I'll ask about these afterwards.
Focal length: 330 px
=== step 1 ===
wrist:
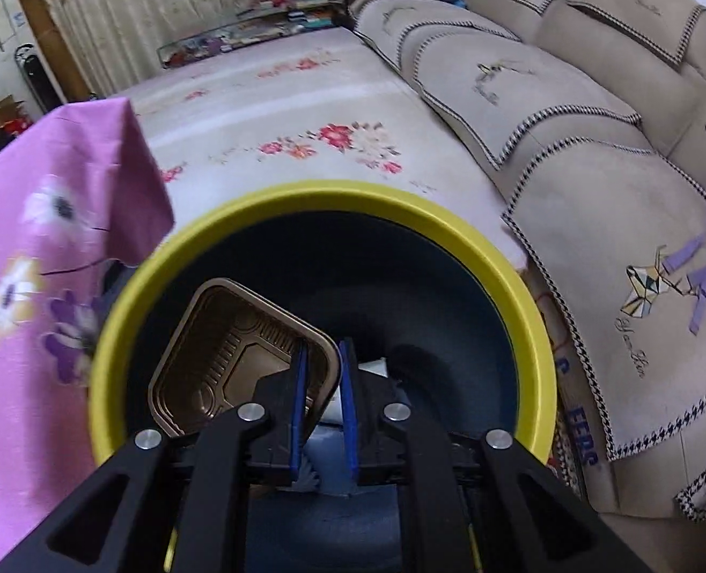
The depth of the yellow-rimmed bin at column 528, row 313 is 14.1 cm.
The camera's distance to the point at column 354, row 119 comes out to 102.0 cm.
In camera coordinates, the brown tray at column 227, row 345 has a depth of 12.8 cm.
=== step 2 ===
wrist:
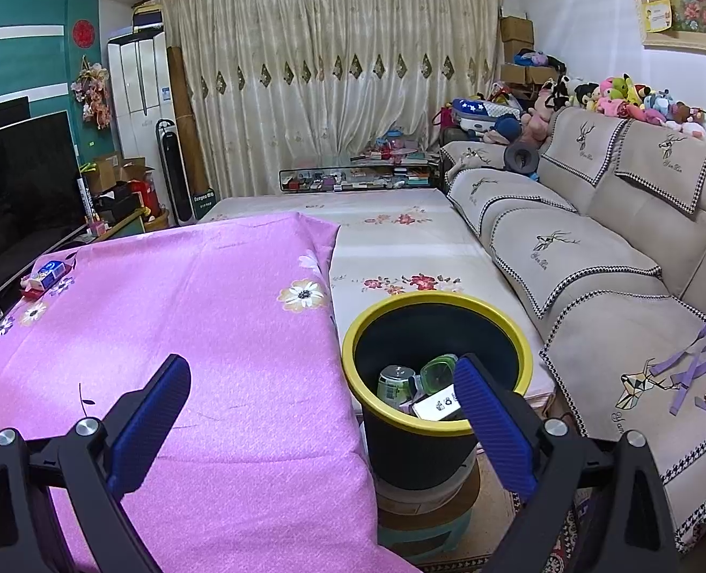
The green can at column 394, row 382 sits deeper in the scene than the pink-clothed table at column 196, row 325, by 10.2 cm.
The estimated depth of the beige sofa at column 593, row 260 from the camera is 85.9 cm.
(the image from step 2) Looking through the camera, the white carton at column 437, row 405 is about 32.4 cm away.
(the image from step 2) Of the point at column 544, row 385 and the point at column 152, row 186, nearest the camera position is the point at column 544, row 385.
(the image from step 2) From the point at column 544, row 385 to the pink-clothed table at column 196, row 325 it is 93.5 cm.
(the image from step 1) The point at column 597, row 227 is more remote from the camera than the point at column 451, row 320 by 27.0 cm.
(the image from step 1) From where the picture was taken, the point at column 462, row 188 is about 81.9 cm away.
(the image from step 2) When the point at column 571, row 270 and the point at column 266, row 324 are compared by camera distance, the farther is the point at column 571, row 270.
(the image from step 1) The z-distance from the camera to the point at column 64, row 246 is 14.9 cm.
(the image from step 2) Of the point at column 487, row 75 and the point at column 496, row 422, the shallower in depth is the point at column 496, row 422.
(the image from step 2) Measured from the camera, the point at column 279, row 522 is 17.6 cm away.
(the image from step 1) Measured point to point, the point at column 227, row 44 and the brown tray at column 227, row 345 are 228.0 cm apart.
